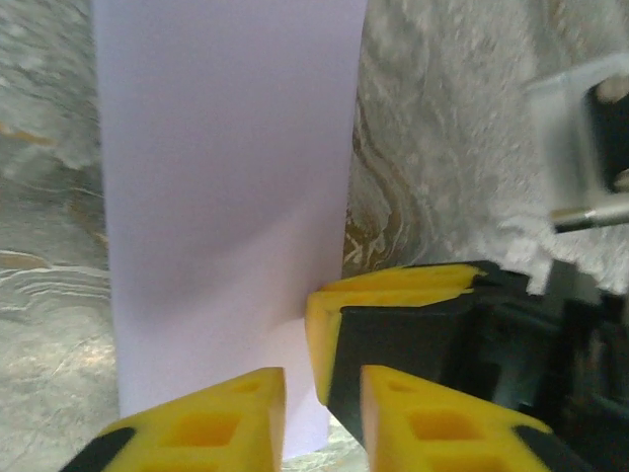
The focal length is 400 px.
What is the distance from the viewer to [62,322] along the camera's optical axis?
125mm

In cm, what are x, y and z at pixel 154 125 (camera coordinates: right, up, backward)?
(-4.9, 3.4, -12.2)

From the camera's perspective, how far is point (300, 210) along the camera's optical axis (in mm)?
151

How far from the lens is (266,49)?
130 mm

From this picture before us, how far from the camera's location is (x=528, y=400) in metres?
0.097

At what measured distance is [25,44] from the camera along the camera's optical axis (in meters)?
0.103

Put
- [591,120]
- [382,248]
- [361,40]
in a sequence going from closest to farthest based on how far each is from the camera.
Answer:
1. [591,120]
2. [361,40]
3. [382,248]

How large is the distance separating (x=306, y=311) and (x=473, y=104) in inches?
4.56

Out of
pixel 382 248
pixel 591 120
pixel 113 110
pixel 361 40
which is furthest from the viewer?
pixel 382 248

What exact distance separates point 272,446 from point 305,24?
0.126 metres

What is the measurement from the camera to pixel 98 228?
12.2 cm

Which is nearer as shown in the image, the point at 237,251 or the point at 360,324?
the point at 360,324

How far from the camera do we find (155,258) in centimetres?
13.2

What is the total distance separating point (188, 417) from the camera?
2.75 inches

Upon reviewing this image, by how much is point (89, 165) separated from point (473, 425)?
0.119 metres

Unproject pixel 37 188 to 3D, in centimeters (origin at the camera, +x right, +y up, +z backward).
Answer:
(-7.9, 1.3, -11.3)

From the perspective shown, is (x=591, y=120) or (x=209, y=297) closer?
(x=591, y=120)

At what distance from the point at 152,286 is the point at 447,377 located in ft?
0.319

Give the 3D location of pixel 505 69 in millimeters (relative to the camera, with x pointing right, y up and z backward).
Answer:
(86, 75, -177)

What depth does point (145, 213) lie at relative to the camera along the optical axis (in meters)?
0.127

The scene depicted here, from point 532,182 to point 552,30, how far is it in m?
0.072

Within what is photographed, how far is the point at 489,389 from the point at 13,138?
14.5 cm

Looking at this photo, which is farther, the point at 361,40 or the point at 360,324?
the point at 361,40
